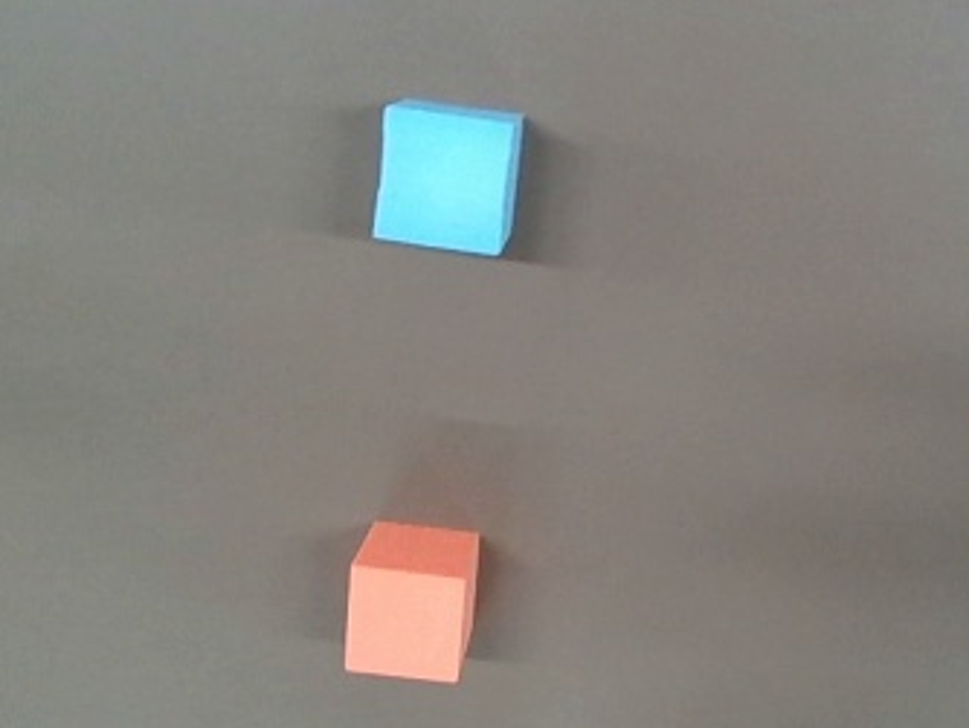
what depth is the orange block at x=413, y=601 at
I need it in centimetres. Looks like 59.2cm.
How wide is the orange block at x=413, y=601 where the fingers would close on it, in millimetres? The orange block at x=413, y=601: about 65mm.
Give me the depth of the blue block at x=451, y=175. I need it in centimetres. I'd estimate 52.2cm.
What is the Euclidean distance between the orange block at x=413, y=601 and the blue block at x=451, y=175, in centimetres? Just about 22.5cm.
